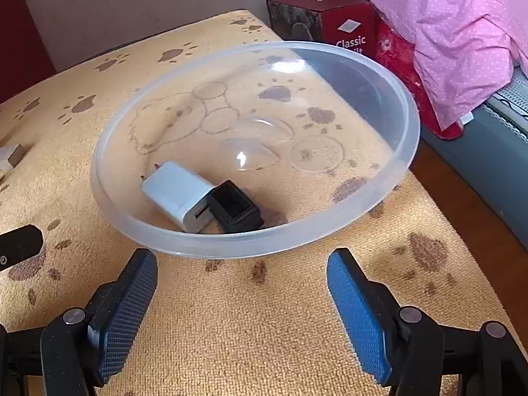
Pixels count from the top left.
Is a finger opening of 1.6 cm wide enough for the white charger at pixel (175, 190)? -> no
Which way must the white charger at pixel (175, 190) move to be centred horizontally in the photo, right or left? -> right
